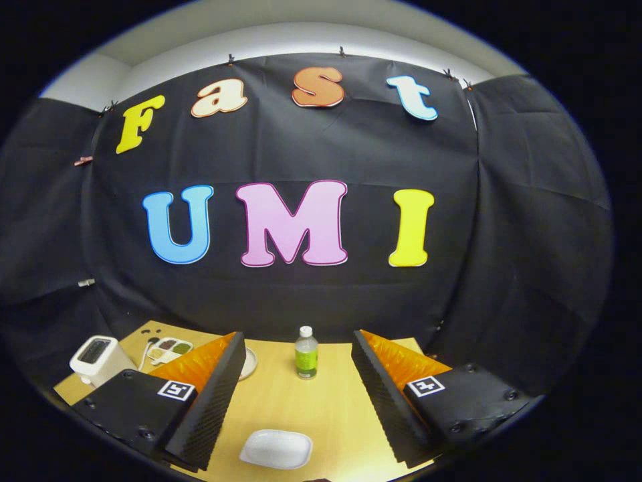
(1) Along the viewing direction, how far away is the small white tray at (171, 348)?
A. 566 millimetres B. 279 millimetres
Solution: A. 566 millimetres
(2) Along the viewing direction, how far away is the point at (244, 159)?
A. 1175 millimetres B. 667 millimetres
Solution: B. 667 millimetres
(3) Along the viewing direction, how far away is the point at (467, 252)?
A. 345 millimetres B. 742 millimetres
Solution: B. 742 millimetres
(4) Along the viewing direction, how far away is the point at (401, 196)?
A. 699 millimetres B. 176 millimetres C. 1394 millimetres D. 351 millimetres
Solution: A. 699 millimetres
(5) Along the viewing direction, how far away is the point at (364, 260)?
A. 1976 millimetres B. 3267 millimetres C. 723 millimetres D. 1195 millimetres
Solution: C. 723 millimetres
